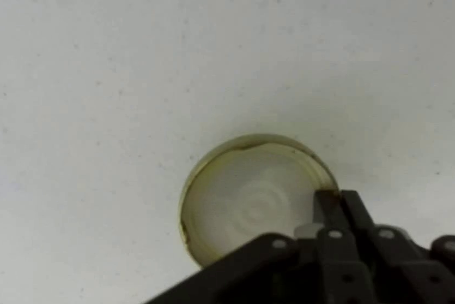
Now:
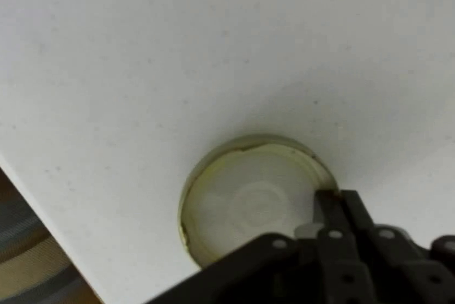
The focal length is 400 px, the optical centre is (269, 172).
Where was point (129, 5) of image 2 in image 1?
out of view
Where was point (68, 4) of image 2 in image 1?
out of view
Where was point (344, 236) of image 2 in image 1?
on the gripper
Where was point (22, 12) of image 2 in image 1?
out of view
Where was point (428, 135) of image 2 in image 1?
out of view
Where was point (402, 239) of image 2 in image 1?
on the gripper
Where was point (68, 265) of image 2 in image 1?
out of view
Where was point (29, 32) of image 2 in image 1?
out of view
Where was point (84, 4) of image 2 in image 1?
out of view
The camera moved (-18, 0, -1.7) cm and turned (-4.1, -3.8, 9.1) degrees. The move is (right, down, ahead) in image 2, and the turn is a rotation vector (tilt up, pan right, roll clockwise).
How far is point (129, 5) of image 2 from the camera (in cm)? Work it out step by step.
Match in image 1: out of view, so can't triangulate
Depth by eye ≈ 13.3 cm
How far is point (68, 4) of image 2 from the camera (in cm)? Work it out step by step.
Match in image 1: out of view, so can't triangulate
Depth by eye ≈ 13.1 cm
